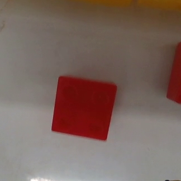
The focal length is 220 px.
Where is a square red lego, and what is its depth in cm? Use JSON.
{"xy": [83, 107], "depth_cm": 11.8}
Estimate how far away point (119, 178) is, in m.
0.145
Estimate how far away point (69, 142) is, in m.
0.143
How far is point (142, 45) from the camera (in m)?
0.127
